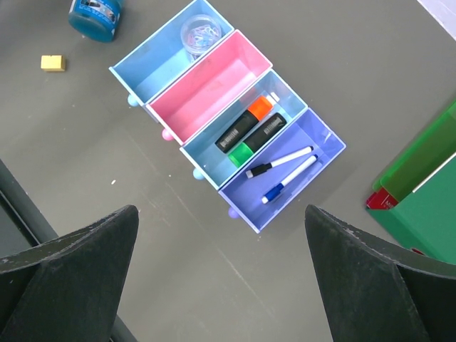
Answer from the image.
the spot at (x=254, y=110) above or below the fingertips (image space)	above
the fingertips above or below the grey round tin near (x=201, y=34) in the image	below
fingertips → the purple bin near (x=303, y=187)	241mm
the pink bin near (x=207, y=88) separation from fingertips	338mm
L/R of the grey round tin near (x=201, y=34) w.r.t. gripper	left
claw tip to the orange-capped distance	297mm
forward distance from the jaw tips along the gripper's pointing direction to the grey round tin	340mm
